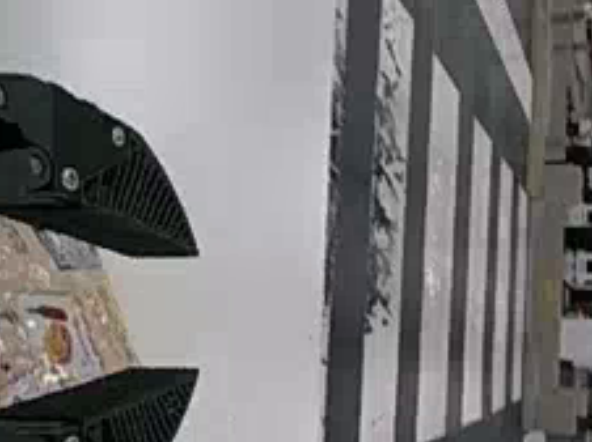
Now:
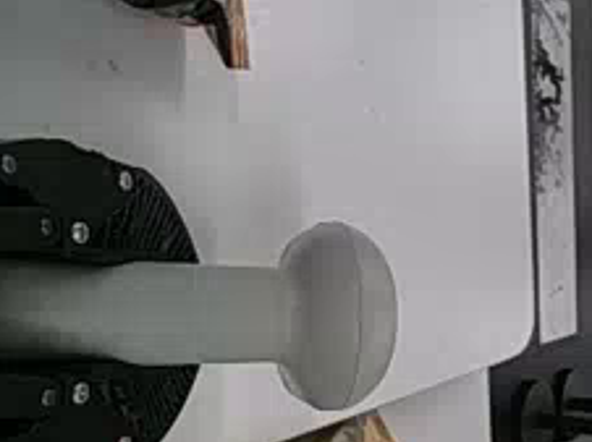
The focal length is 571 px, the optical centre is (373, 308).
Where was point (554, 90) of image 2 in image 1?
[387, 239]
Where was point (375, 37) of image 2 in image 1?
out of view
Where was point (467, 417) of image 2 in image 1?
out of view
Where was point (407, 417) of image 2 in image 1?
out of view
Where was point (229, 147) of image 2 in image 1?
out of view
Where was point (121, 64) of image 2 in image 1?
out of view
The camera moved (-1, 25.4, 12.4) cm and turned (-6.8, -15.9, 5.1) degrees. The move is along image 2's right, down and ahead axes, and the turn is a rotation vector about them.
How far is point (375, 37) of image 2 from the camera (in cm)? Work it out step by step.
Same point in image 1: out of view, so can't triangulate
Depth by eye ≈ 34.9 cm
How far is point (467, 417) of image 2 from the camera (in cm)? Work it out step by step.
Same point in image 1: out of view, so can't triangulate
Depth by eye ≈ 52.1 cm
